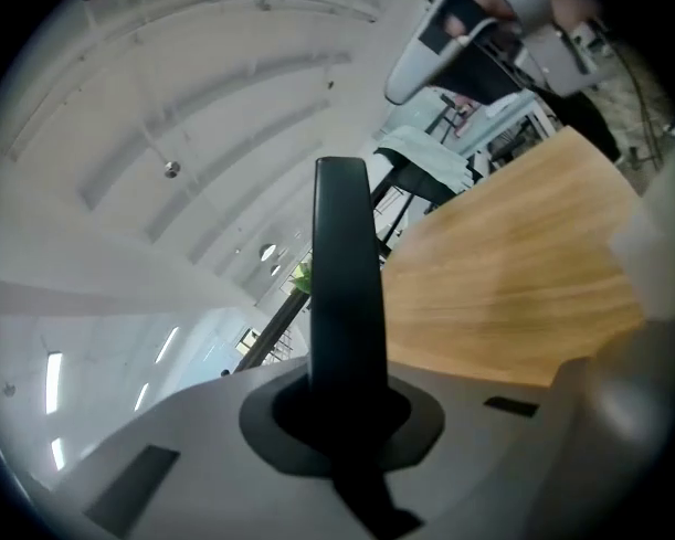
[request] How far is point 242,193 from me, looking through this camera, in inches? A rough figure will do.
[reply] 138 in
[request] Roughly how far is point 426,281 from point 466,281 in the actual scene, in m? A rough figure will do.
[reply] 0.13 m
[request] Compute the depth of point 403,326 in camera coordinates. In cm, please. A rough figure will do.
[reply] 39 cm
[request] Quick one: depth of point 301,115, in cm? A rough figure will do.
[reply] 316 cm
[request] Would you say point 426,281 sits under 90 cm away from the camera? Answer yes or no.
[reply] yes
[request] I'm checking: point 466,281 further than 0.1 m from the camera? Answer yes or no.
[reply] yes
